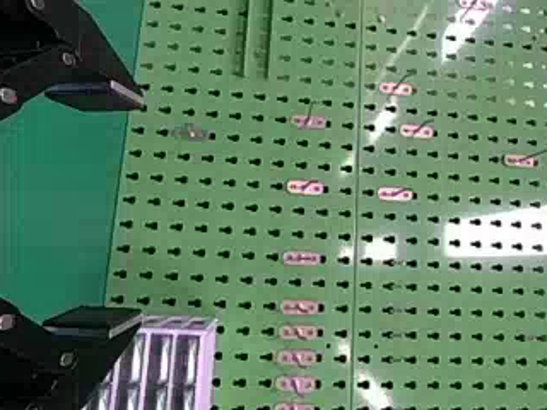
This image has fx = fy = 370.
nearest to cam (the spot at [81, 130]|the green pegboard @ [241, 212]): the spot at [81, 130]
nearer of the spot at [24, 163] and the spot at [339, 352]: the spot at [24, 163]
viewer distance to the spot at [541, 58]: 85.7 centimeters
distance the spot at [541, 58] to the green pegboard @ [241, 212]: 82.3 centimeters
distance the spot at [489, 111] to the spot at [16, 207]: 92.7 centimeters
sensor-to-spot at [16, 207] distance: 47.5 centimeters
